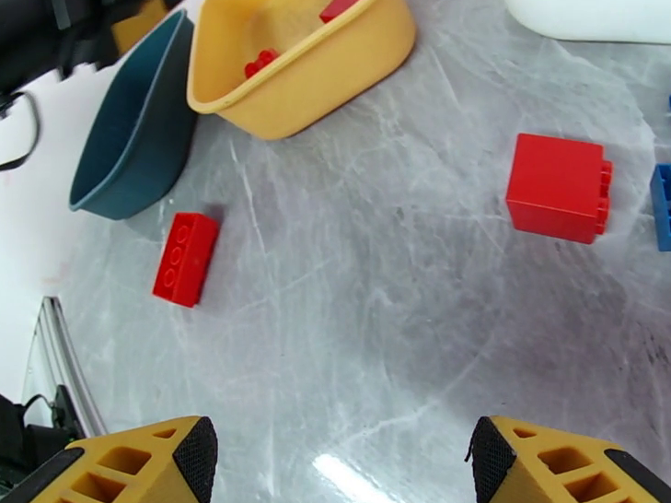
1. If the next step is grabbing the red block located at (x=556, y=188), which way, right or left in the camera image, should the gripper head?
right
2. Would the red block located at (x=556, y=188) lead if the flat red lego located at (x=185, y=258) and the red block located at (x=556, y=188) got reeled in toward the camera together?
yes
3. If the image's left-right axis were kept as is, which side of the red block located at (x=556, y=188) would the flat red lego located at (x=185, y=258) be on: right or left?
left
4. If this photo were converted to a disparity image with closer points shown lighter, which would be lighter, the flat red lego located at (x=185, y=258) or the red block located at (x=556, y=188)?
the red block
